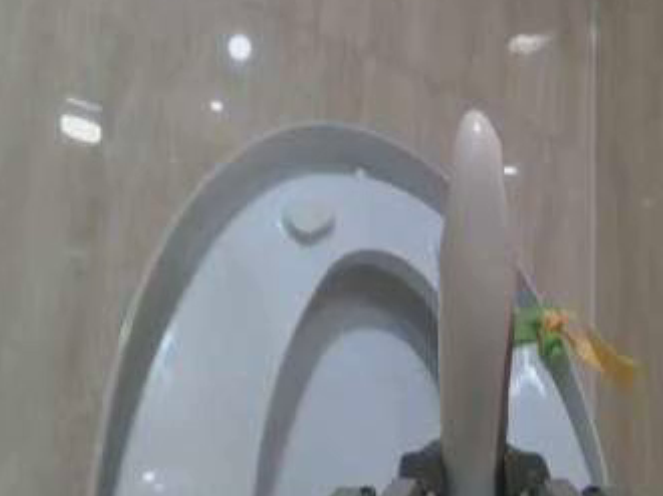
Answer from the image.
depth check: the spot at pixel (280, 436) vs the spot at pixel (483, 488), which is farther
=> The spot at pixel (280, 436).
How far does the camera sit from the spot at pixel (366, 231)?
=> 58.0 centimeters.
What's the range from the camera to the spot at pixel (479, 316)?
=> 16.5 centimeters.
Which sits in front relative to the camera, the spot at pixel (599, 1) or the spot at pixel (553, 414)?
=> The spot at pixel (553, 414).
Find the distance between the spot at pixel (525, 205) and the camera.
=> 99.4 centimeters.
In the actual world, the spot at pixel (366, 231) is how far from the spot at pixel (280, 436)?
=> 15.3 centimeters.
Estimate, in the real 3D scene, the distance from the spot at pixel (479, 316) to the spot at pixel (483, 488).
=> 3.4 centimeters.
